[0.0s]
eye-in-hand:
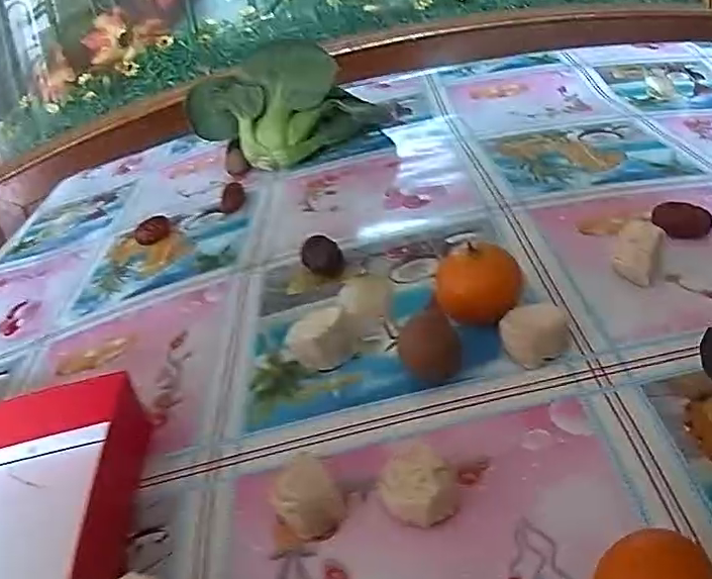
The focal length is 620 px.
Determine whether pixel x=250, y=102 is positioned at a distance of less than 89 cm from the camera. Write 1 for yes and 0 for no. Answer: 1
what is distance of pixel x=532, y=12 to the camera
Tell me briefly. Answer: Approximately 126.2 cm.
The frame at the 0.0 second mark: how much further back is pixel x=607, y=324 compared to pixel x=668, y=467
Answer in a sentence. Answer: It's 6.8 cm deeper.
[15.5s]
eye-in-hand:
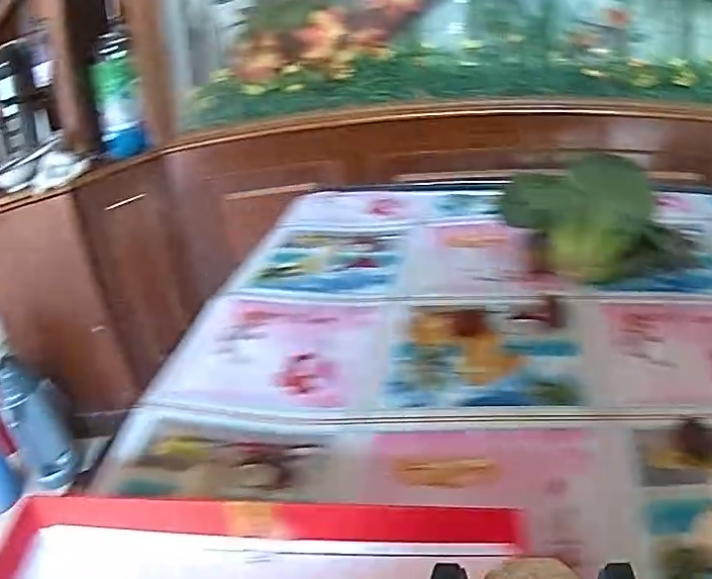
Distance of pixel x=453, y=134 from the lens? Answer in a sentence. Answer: I'd say 128.9 cm.
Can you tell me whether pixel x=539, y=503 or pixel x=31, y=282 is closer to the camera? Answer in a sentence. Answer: Pretty sure it's pixel x=539, y=503.
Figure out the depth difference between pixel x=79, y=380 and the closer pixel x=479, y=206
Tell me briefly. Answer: About 96.6 cm.
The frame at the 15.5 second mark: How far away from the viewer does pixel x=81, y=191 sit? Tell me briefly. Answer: Depth: 136.4 cm.
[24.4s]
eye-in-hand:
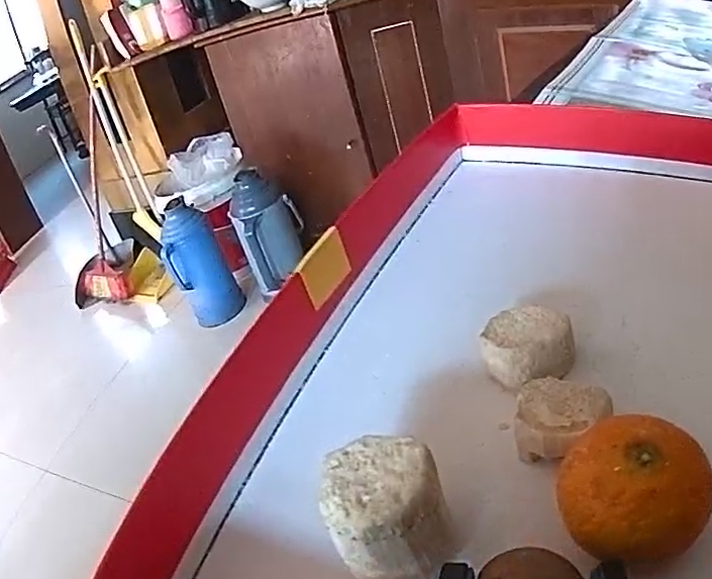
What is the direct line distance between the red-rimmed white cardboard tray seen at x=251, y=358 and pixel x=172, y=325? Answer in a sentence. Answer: My estimate is 174.8 cm.
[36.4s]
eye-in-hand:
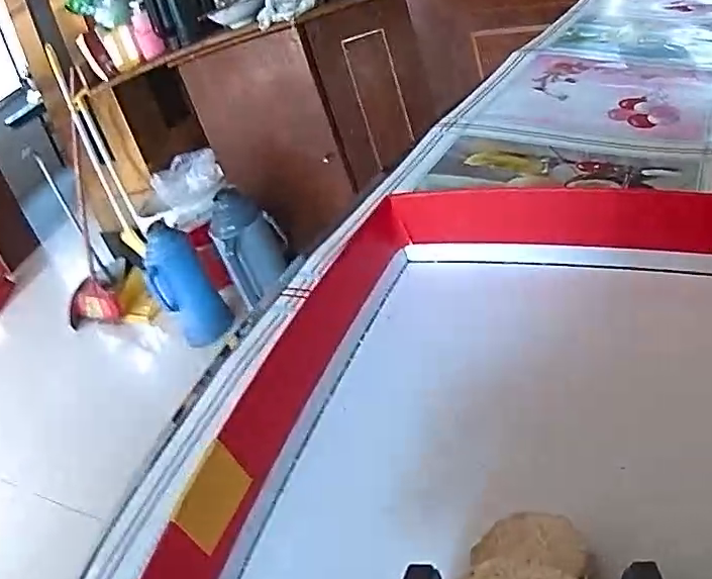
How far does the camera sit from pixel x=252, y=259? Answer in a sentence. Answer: That's 161.5 cm.
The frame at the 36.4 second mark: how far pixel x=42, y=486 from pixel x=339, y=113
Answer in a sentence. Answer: That's roughly 123.3 cm.
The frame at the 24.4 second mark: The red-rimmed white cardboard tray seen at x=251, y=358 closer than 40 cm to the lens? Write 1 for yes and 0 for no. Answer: 1
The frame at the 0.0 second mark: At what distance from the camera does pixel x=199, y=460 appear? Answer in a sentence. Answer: The depth is 22.4 cm.
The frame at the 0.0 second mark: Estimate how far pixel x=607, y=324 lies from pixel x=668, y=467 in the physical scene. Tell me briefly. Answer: Around 7.9 cm.
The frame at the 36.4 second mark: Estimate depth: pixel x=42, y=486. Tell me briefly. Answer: 152.0 cm or so.
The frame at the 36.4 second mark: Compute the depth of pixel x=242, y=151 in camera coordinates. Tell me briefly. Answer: Around 164.8 cm.
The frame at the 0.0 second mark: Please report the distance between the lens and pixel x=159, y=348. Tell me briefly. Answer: About 30.4 cm from the camera.
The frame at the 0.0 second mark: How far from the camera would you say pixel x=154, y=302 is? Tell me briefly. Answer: Estimated at 34.8 cm.
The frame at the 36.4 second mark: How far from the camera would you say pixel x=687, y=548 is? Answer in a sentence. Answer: It's about 11.2 cm away.
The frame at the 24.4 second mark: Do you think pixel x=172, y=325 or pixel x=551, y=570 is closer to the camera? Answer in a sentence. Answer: Pixel x=551, y=570 is nearer the lens.
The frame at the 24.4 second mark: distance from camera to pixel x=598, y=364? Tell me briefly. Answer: Depth: 16.6 cm.
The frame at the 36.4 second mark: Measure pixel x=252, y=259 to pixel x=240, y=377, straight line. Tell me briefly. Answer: Somewhere around 143.3 cm.
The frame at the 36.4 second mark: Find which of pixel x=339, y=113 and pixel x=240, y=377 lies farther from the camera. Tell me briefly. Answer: Pixel x=339, y=113, by depth.
